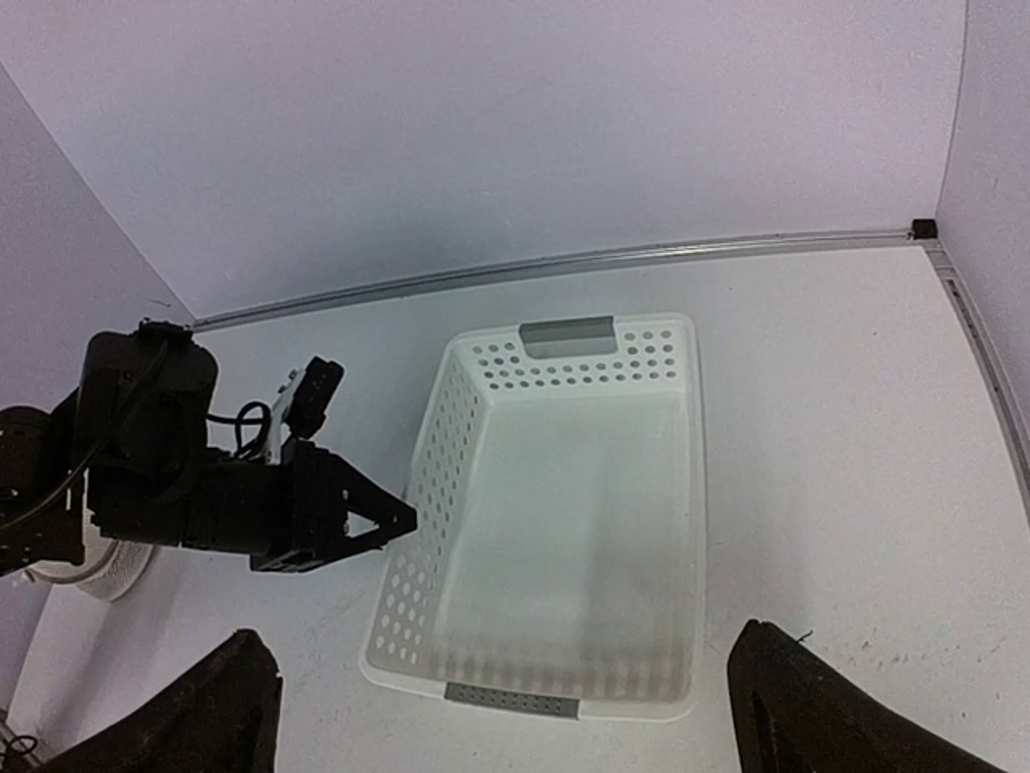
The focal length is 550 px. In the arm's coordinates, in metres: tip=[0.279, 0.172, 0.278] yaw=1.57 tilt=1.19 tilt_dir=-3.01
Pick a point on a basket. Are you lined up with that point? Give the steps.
Basket: at (544, 586)
Going straight down, the gripper lands at: (646, 742)
Error right in the image ≈ -0.064 m
Error up in the image ≈ 0.125 m
Image right, in the arm's axes = (cos(yaw), sin(yaw)) = (cos(1.57), sin(1.57)) = (0.001, 1.000)
Image up, in the arm's axes = (-sin(yaw), cos(yaw)) = (-1.000, 0.001)
Move = error right × image right + error up × image up = -0.064 × (0.001, 1.000) + 0.125 × (-1.000, 0.001) = (-0.125, -0.064) m
Target = tip + move = (0.279, 0.172) + (-0.125, -0.064) = (0.154, 0.108) m
Distance to move = √((-0.125)² + (-0.064)²) = 0.140 m
Lined up (within 0.02 m)? 0.140 ≥ 0.02, so no
